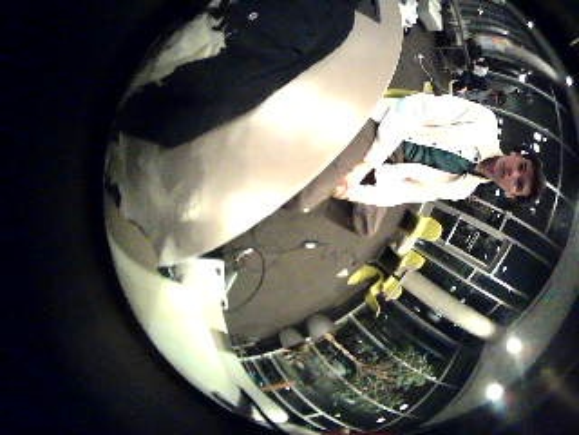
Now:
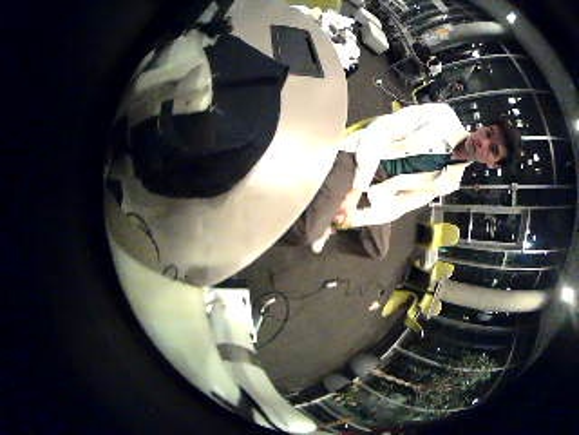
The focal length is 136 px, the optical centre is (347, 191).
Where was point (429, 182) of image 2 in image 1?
[442, 182]
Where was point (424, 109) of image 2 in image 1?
[471, 108]
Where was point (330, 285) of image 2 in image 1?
[308, 245]
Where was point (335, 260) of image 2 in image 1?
[321, 223]
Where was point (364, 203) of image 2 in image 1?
[369, 180]
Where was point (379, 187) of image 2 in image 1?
[389, 168]
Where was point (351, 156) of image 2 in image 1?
[375, 126]
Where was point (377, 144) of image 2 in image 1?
[407, 121]
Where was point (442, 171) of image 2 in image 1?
[460, 177]
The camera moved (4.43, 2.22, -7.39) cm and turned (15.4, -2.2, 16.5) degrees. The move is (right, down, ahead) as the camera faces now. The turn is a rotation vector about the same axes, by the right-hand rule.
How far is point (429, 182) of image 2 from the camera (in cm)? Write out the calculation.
Match in image 1: (442, 182)
Lens distortion: too large to triangulate
Depth by eye ≈ 58.5 cm
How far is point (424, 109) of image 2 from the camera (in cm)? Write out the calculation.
Match in image 1: (471, 108)
Lens distortion: too large to triangulate
Depth by eye ≈ 46.8 cm
